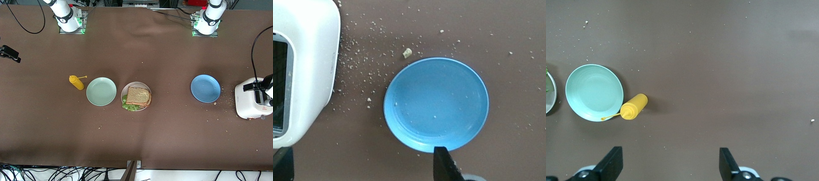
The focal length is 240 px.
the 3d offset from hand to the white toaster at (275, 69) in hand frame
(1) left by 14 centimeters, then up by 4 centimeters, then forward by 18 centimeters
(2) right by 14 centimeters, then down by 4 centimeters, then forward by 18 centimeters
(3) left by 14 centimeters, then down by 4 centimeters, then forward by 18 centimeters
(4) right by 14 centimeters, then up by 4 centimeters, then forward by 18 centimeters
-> 1
